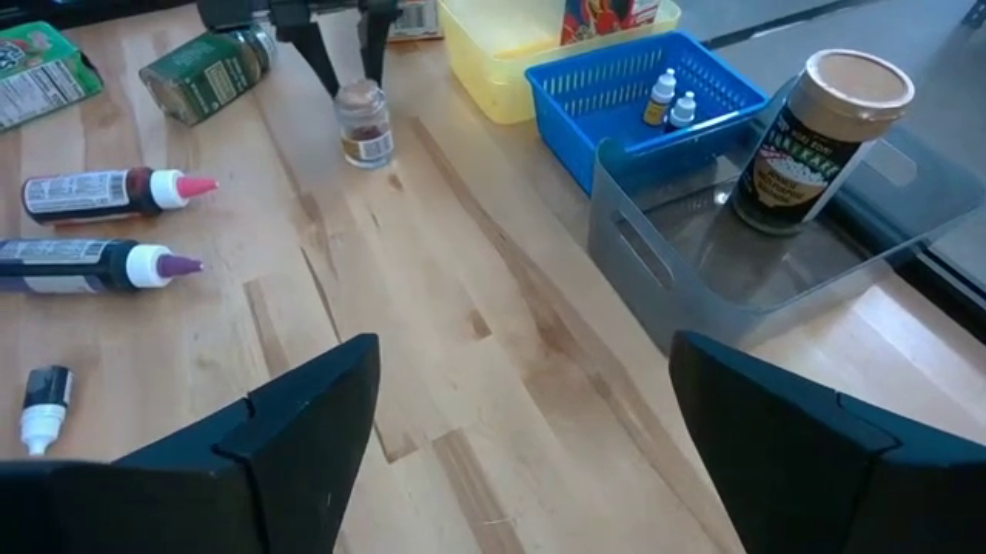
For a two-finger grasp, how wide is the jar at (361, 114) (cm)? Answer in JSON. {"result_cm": 3.7}
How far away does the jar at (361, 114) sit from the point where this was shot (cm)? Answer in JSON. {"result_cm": 37.5}
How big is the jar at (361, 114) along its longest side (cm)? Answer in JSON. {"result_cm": 6.5}
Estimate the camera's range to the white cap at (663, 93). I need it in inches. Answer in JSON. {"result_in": 15.9}
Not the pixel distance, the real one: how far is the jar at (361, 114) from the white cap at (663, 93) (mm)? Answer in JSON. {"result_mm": 240}
